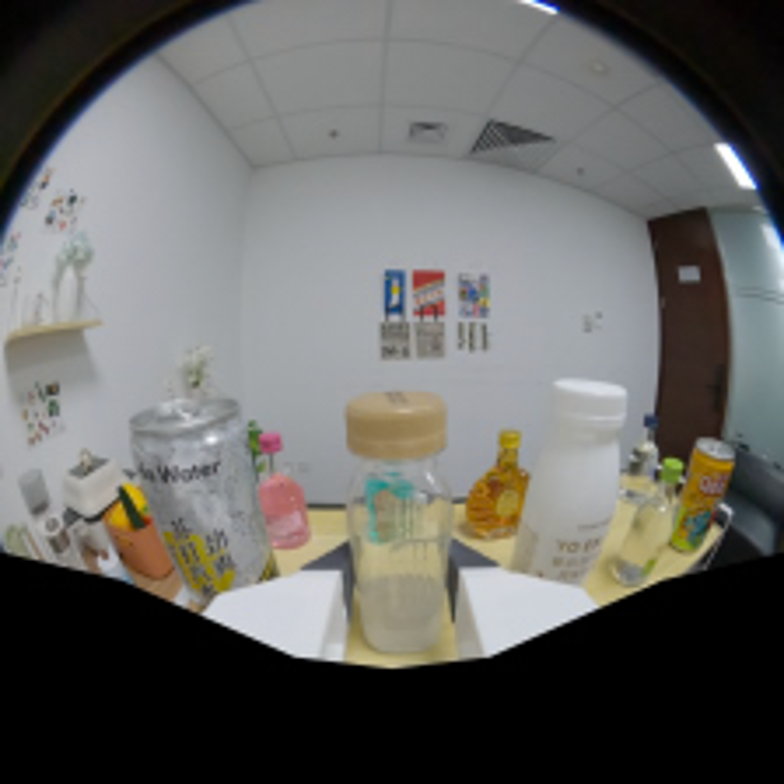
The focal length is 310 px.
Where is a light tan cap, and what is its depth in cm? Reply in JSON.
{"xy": [383, 425], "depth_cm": 8.6}
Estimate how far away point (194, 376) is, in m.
1.125
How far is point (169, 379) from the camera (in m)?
1.058
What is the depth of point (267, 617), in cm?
6.0
